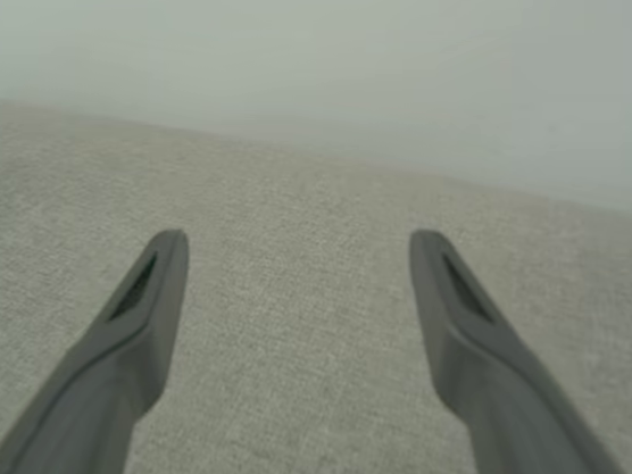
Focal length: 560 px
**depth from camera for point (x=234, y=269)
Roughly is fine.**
Point (x=234, y=269) appears at a camera distance of 10 inches.

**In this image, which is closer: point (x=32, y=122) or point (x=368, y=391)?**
From the camera's viewpoint, the closer of point (x=32, y=122) and point (x=368, y=391) is point (x=368, y=391).

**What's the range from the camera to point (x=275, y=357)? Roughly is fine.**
The photo places point (x=275, y=357) at a depth of 8 inches.

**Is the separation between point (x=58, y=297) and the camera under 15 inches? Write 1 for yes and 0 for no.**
1

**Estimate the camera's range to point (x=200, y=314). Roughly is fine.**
Seen from the camera, point (x=200, y=314) lies at a depth of 9 inches.

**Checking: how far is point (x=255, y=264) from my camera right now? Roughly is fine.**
Point (x=255, y=264) appears at a camera distance of 10 inches.

